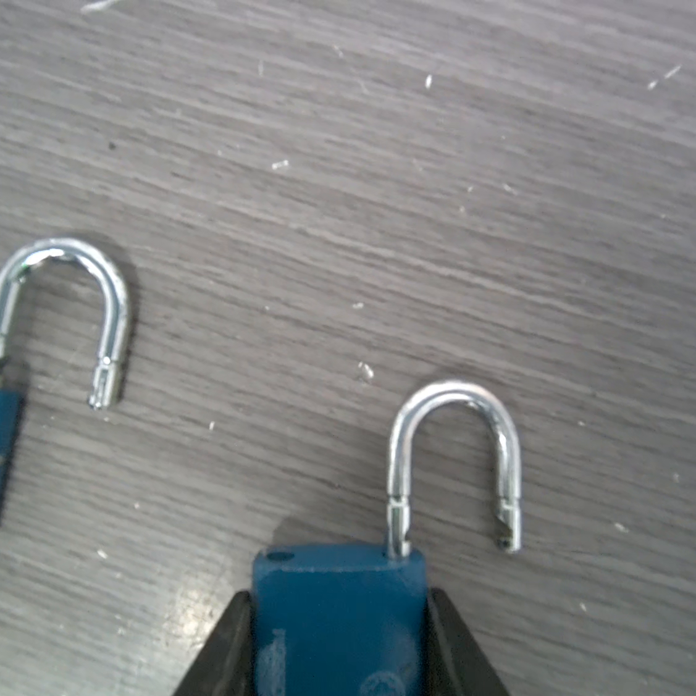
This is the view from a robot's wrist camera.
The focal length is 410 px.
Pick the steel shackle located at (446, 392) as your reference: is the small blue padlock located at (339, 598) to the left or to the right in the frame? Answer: Left
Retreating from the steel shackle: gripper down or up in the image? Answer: Down
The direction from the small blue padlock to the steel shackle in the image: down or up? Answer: Up
